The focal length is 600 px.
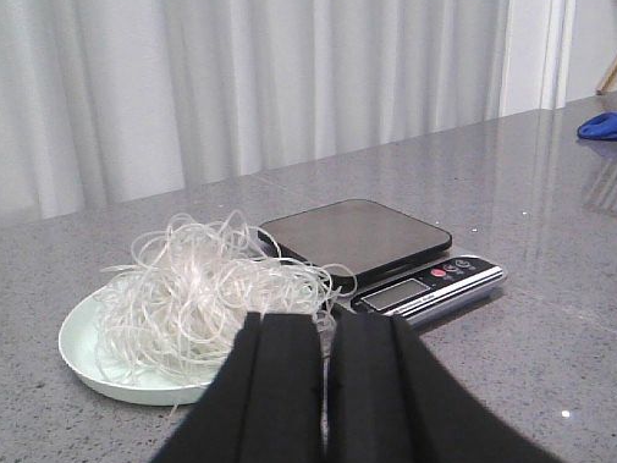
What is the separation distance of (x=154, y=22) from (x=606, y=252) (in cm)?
57.1

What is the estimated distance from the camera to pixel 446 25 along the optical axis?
1005 millimetres

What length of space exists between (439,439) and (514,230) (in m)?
0.59

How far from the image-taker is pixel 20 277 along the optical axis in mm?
575

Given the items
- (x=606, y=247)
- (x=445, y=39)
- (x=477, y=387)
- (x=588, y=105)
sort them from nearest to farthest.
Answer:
(x=477, y=387)
(x=606, y=247)
(x=445, y=39)
(x=588, y=105)

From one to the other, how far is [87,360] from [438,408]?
1.284 ft

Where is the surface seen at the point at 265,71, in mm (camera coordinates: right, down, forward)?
(-61, -230, 860)

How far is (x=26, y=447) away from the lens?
35.9 cm

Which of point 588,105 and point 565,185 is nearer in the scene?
point 565,185

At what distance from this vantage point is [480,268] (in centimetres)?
50.3

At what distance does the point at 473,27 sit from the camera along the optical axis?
1.06 m

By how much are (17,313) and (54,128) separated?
27.1 cm

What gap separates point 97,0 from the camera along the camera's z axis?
70.9 cm

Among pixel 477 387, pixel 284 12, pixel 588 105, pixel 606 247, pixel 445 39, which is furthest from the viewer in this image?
pixel 588 105

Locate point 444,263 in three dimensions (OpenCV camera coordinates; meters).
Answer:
(0.116, 0.027, 0.510)

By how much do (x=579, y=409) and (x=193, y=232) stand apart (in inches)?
10.98

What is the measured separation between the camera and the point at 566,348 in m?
0.42

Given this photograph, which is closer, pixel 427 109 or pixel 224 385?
pixel 224 385

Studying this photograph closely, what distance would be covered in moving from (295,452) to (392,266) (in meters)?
0.41

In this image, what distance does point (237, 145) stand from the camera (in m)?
0.85

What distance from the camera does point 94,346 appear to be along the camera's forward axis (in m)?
0.45

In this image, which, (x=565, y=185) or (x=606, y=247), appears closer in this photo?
(x=606, y=247)

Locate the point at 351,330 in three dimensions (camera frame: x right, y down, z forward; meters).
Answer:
(0.008, 0.018, 0.110)
